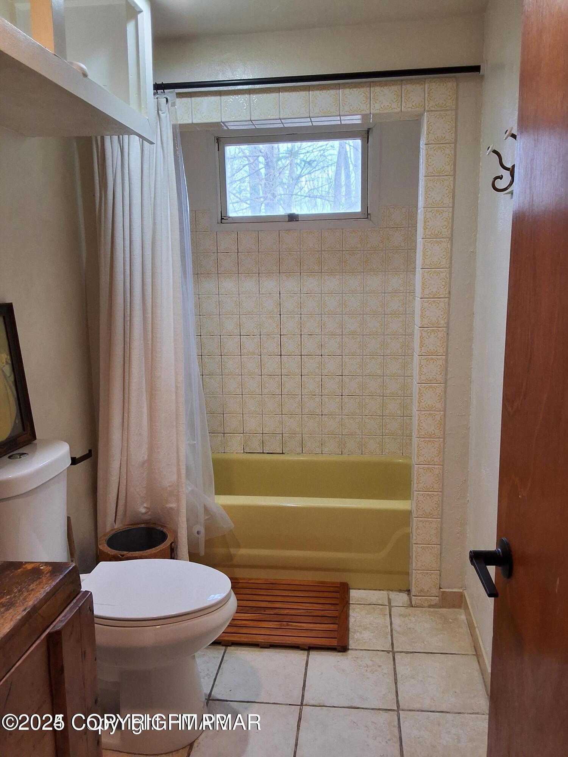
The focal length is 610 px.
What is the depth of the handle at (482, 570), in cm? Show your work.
Edges: (476, 550), (495, 598)
True size ~ 7.7 cm
Size in the image = sqrt((495 - 476)**2 + (598 - 550)**2) = 52 px
Distance = focal length * true size / size in the image = 610 * 7.7 / 52 = 90.3 cm
